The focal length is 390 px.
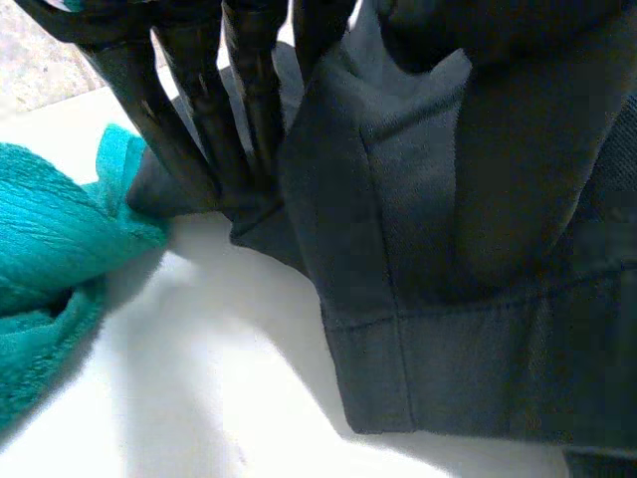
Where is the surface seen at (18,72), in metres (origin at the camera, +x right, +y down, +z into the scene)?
(-0.349, -0.198, 0.450)

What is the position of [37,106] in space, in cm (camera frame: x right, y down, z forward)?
(-34.6, -16.7, 47.4)

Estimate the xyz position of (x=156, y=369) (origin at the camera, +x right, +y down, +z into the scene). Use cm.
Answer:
(-8.3, 6.5, 19.8)

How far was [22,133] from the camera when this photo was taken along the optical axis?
41.6 cm

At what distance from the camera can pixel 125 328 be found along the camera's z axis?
0.213m

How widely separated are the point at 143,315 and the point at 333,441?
125mm

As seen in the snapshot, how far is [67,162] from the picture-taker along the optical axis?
34.5cm

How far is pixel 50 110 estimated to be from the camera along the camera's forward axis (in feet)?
1.534

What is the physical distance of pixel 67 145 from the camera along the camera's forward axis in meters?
0.373

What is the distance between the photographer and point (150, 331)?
0.213 metres

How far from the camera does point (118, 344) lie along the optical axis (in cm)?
20.7

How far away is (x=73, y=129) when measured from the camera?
404mm

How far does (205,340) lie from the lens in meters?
0.208
